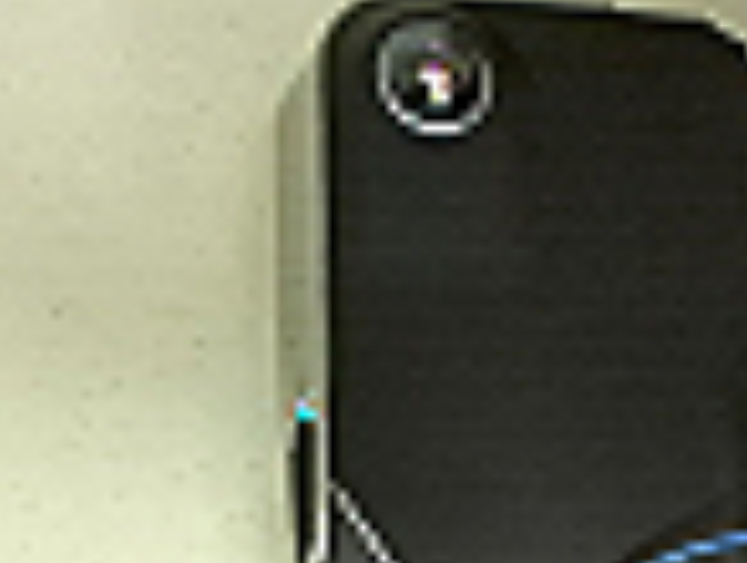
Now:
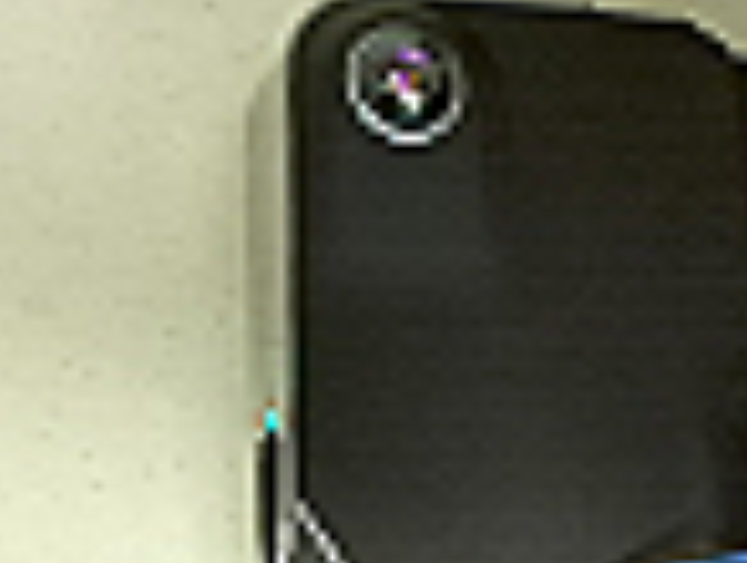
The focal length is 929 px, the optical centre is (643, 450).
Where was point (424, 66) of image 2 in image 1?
[454, 62]
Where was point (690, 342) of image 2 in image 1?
[715, 329]
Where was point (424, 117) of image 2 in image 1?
[455, 108]
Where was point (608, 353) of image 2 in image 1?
[635, 340]
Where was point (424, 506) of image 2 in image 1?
[457, 490]
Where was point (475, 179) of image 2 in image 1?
[505, 170]
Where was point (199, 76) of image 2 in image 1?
[223, 89]
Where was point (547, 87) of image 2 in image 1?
[571, 83]
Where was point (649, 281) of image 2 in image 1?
[674, 270]
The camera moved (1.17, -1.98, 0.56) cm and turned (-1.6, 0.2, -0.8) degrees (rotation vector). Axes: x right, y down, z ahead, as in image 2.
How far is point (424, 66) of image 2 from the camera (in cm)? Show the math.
Same point in image 1: (454, 62)
Lens distortion: small
Without the rotation = (454, 62) rotated by (1.6, -0.2, 0.8) degrees = (454, 28)
Disparity in y = 28 - 66 = -38 px
Pixels from centre = 28 - 450 = -422 px
Depth = (focal length * move down - pixels from centre * move ahead) / disparity = (929 * (-1.98) - (-422) * 0.56) / (-38) = (-1839.42 - (-236.32)) / (-38) = -1603.1 / (-38) = 42.2 cm
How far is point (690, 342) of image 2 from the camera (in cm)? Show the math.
Same point in image 1: (715, 329)
Lens distortion: small
Without the rotation = (715, 329) rotated by (1.6, -0.2, 0.8) degrees = (714, 304)
Disparity in y = 304 - 342 = -38 px
Pixels from centre = 304 - 450 = -146 px
Depth = (focal length * move down - pixels from centre * move ahead) / disparity = (929 * (-1.98) - (-146) * 0.56) / (-38) = (-1839.42 - (-81.76)) / (-38) = -1757.66 / (-38) = 46.3 cm
